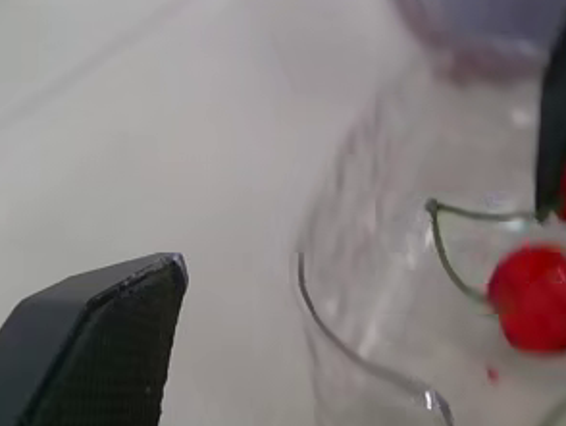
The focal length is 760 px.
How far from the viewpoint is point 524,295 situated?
7.60 inches

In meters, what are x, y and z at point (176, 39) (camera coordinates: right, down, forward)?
(-0.055, -0.091, 0.408)

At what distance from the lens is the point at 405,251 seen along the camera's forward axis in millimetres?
284

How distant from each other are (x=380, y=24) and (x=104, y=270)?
349 millimetres

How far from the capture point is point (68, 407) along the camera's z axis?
6.8cm

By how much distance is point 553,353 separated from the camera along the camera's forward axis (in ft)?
0.636

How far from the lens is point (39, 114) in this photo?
1.193 ft

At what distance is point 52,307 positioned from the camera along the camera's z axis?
0.250 ft

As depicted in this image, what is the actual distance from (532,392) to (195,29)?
268 millimetres

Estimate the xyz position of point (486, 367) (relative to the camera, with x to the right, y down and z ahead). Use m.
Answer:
(0.068, 0.052, 0.247)

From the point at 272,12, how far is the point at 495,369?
10.01 inches

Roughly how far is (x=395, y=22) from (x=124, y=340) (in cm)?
36.3

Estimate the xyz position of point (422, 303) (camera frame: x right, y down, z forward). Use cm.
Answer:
(5.0, 3.2, 26.6)

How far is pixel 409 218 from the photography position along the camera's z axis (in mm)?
295

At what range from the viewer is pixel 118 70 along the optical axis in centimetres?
38.9

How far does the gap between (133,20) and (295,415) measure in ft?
0.874

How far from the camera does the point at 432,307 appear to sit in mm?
266
